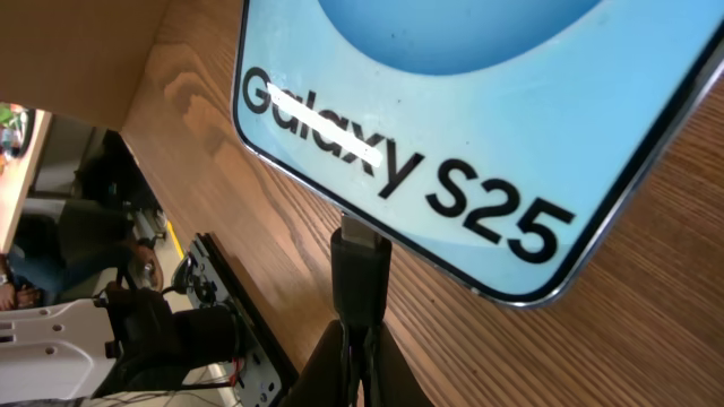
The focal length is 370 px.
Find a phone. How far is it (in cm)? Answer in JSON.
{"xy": [473, 118], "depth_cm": 4.9}
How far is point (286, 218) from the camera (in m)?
0.42
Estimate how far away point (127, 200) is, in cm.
204.0
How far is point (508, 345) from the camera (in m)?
0.27
